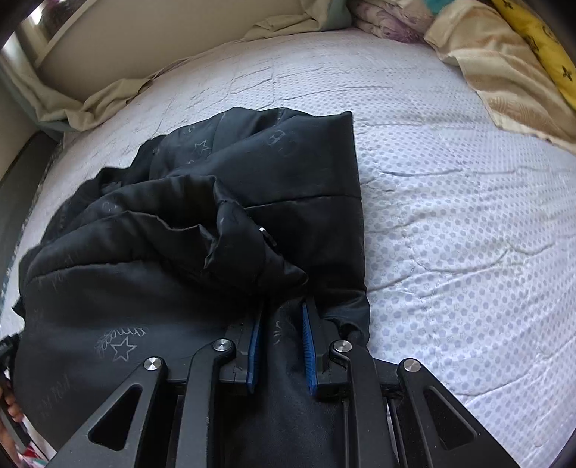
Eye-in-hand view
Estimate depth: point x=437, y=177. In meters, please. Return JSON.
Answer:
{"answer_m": 0.138}
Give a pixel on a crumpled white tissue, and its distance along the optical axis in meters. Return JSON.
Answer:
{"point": null, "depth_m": null}
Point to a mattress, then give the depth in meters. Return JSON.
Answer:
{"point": [453, 214], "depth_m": 0.122}
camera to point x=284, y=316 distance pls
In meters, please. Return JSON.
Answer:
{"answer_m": 0.101}
